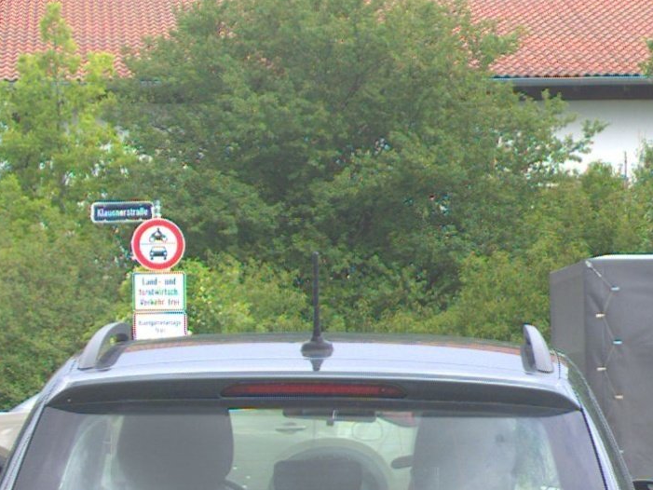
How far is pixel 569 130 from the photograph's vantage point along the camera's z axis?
144 feet

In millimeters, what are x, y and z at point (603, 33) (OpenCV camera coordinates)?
(4847, -3683, 55845)

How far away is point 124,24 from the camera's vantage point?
56271mm

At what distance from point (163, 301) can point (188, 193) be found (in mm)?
6218

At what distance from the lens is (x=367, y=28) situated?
138 feet

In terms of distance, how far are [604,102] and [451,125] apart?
1113 cm

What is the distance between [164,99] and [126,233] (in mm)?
2374

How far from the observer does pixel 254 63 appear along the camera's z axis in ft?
142

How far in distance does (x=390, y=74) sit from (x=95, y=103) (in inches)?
247

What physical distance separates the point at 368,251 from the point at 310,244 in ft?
2.75

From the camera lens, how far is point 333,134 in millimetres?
43093

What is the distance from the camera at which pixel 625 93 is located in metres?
53.4

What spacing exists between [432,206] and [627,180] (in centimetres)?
271

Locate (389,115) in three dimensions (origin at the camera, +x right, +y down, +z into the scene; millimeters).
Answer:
(852, -1728, 42899)

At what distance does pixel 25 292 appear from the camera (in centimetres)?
4158

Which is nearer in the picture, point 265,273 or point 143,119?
point 265,273

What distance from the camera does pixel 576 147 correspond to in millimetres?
44514

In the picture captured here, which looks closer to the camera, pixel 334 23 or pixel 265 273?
pixel 265 273

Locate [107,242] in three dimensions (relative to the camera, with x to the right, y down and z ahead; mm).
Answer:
(-2882, -32, 42384)

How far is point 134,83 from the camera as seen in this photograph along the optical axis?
47951 millimetres
